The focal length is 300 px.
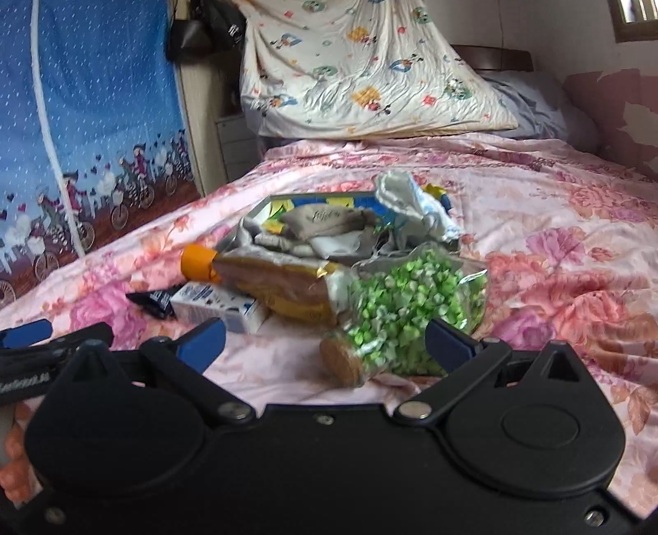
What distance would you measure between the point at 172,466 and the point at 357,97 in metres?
1.326

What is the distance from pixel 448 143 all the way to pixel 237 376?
108.3 cm

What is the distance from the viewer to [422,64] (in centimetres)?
118.0

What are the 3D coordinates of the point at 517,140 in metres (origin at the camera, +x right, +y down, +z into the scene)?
(0.742, -0.423, 0.990)

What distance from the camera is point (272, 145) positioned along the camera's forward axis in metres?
1.302

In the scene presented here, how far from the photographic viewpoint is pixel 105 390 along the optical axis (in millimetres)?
50

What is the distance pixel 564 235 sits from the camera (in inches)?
16.24

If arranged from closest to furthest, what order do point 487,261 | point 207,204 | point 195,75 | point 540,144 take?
1. point 487,261
2. point 207,204
3. point 540,144
4. point 195,75

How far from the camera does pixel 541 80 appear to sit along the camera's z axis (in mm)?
1110

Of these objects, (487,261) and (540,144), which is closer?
(487,261)

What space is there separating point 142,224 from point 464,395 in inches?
51.33

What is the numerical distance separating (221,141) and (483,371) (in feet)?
5.903

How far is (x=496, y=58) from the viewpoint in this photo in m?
1.395

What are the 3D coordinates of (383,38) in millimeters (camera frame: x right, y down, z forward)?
(264, -1038, 1246)

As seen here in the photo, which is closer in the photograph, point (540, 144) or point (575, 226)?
point (575, 226)

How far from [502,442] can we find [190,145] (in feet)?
5.456

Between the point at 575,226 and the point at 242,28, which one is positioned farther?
the point at 242,28

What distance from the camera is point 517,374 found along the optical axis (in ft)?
0.246

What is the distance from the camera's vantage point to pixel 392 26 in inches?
49.15

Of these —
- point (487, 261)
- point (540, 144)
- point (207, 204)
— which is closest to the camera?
point (487, 261)

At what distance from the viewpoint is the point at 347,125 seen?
114.0 cm

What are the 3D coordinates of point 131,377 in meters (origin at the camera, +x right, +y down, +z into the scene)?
(-0.061, 0.040, 0.072)

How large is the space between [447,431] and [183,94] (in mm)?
1666
